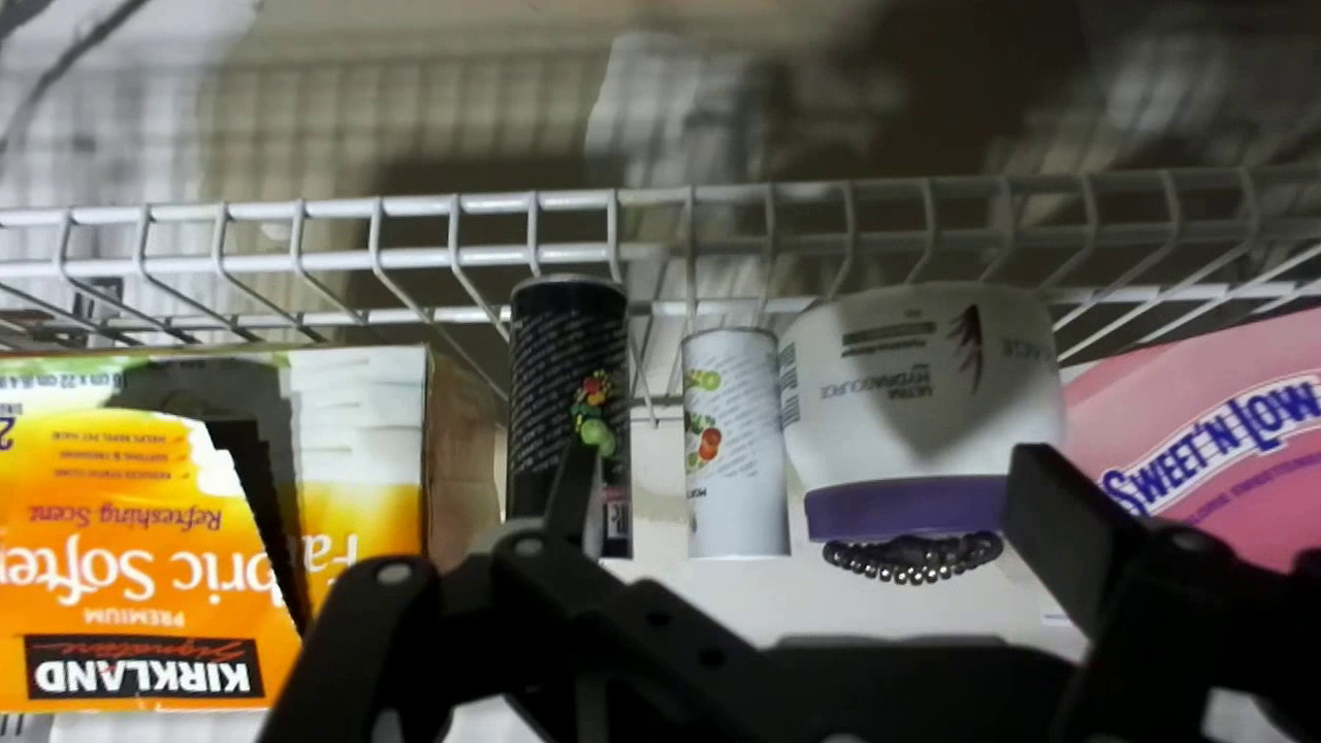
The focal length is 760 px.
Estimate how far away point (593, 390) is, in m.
0.237
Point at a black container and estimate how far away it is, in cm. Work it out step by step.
Pixel: (566, 305)
Opposite edges: (511, 415), (629, 415)
Apparent size = 629 − 511 = 118 px
Physical size ≈ 3.7 cm
Distance from the camera = focal length × physical size / apparent size = 760 × 3.7 / 118 = 23.8 cm
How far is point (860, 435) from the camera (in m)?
0.256
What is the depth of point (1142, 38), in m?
0.602
